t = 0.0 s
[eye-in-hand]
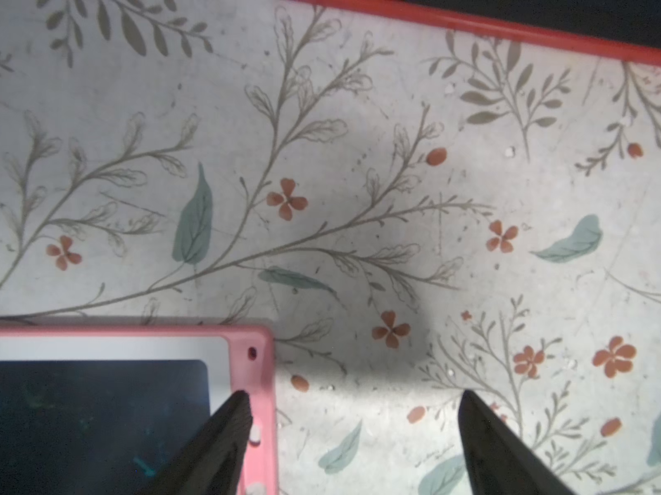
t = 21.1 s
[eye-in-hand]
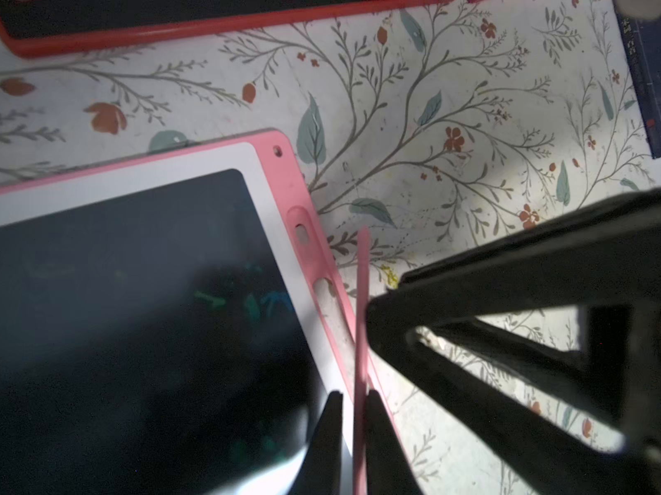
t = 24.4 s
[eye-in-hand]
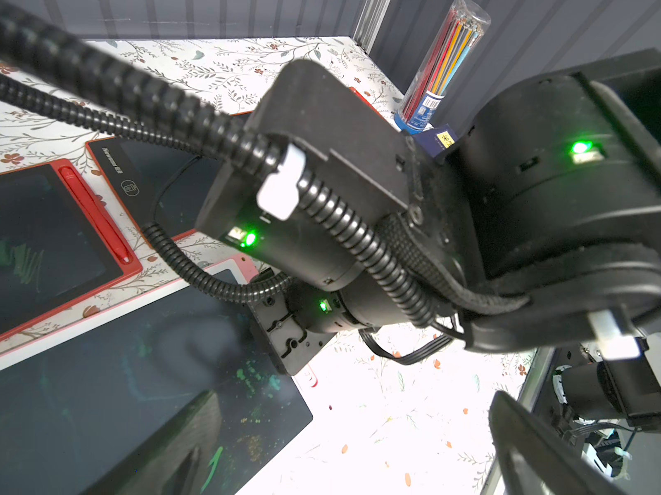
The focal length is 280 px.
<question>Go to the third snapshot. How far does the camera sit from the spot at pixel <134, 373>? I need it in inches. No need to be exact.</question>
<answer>9 inches</answer>
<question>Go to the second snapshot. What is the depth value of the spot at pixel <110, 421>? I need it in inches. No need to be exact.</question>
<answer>4 inches</answer>
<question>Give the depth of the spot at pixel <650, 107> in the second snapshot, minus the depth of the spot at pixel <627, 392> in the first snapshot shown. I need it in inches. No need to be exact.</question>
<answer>5 inches</answer>
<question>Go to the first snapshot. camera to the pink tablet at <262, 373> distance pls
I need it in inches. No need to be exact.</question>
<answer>4 inches</answer>
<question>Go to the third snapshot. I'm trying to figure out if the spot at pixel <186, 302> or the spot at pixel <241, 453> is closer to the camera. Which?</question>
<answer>The spot at pixel <241, 453></answer>
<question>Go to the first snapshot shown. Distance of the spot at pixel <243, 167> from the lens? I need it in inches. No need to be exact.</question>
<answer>4 inches</answer>
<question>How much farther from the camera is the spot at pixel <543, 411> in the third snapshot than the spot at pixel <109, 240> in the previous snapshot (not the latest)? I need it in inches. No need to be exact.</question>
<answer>9 inches</answer>
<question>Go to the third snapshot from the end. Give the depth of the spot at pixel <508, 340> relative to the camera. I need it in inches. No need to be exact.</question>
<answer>4 inches</answer>
